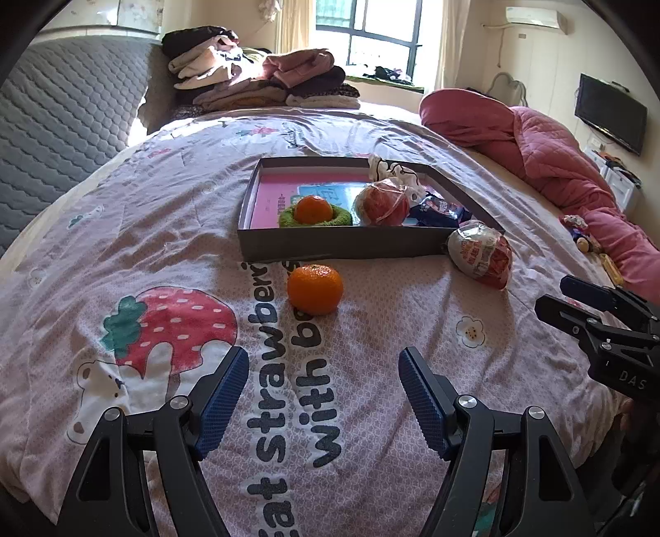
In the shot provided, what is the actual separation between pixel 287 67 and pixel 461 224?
48.12 inches

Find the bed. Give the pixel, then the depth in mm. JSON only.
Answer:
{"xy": [371, 414], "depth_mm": 141}

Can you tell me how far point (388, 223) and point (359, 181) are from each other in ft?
0.632

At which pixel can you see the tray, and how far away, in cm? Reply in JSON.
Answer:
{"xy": [342, 244], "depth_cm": 23.3}

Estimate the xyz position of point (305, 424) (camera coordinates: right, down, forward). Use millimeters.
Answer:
(-12, 83, 134)

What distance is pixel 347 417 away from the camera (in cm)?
13.9

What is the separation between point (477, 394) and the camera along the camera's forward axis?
0.148m

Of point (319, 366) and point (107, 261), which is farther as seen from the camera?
point (107, 261)

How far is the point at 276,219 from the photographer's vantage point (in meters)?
0.284

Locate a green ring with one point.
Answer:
(338,217)

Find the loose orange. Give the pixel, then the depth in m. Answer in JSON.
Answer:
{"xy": [316, 288], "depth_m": 0.176}

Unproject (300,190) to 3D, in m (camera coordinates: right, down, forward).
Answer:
(-0.037, -0.131, 0.344)

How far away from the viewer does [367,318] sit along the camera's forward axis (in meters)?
0.190

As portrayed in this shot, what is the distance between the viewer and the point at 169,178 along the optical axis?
365mm

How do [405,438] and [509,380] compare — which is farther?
[509,380]

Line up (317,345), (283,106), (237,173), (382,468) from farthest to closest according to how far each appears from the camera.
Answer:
(283,106) → (237,173) → (317,345) → (382,468)

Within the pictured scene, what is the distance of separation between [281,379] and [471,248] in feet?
0.644

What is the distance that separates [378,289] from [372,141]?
20.76 inches

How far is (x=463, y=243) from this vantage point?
21.4 cm

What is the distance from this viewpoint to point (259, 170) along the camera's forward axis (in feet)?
1.191

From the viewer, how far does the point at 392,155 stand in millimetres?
515
